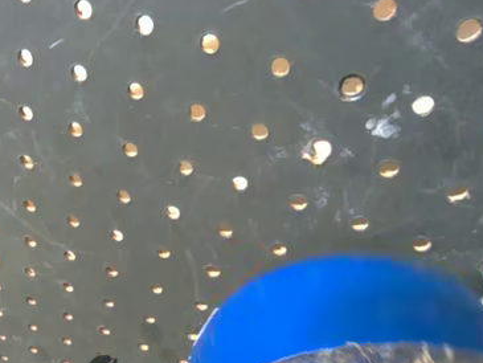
fingertips to the pegboard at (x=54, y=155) (millimeters) = 99
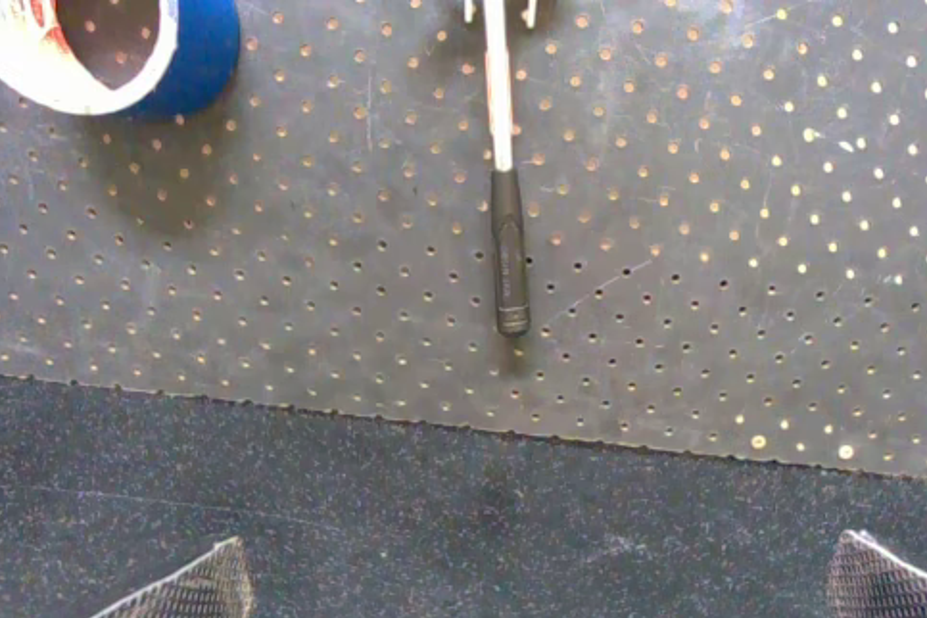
fingertips to the tape roll (millimeters) = 353
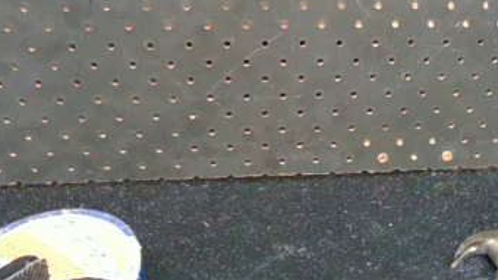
fingertips to the tape roll (millimeters) = 202
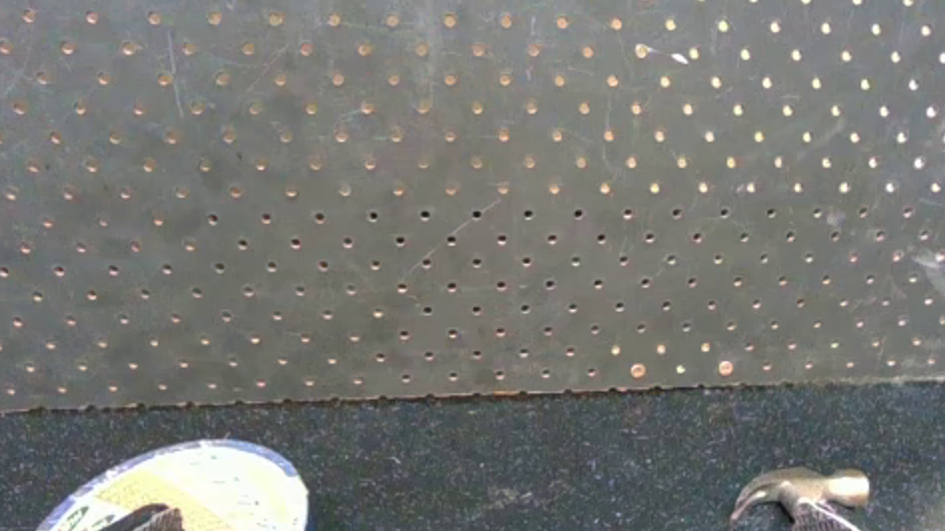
fingertips to the tape roll (millimeters) = 202
